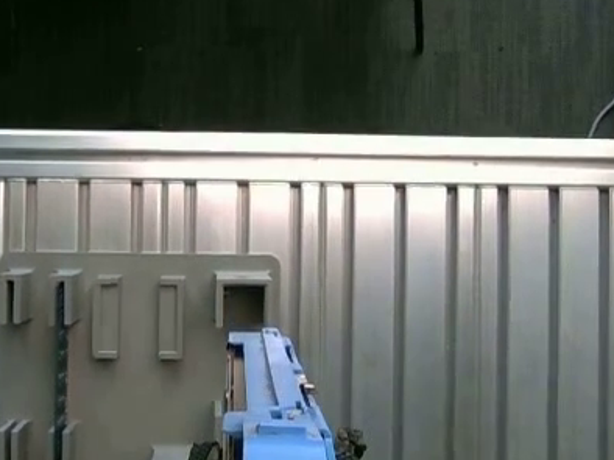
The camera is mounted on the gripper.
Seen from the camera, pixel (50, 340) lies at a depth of 432mm.
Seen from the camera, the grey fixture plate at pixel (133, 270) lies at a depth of 437mm.
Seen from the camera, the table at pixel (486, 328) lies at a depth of 484mm.
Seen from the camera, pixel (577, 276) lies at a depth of 491mm.
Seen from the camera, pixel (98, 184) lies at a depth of 441mm.
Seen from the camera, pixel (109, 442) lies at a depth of 440mm.
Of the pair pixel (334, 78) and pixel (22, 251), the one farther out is pixel (334, 78).
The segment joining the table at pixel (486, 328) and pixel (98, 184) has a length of 309mm.
